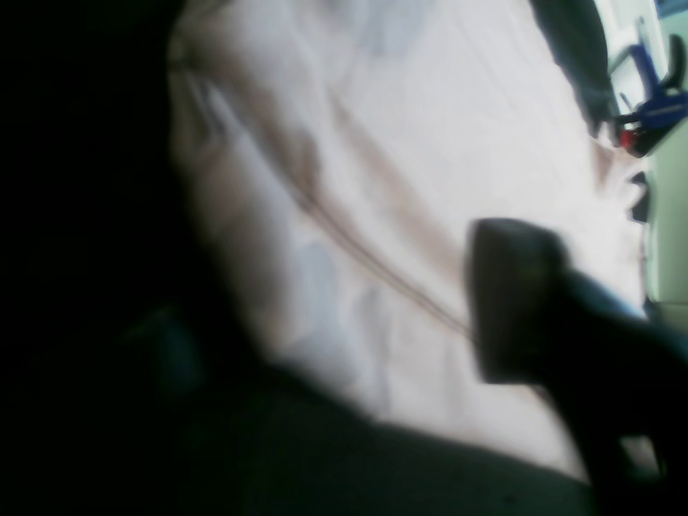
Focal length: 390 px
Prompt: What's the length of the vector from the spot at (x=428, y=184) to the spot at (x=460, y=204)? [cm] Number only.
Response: 2.7

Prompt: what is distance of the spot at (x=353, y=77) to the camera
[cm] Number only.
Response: 15.6

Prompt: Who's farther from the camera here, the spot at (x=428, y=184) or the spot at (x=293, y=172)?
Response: spot at (x=428, y=184)

